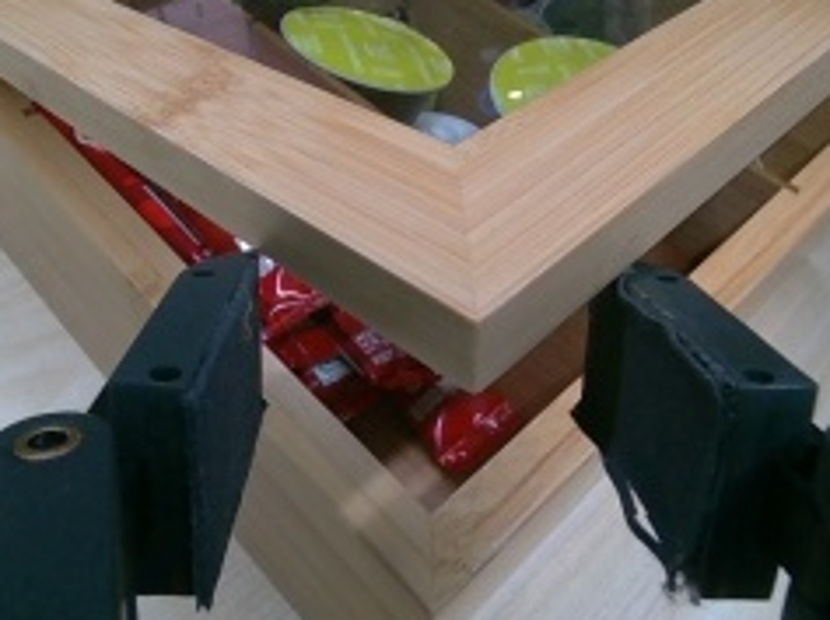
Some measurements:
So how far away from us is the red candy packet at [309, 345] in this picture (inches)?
7.5 inches
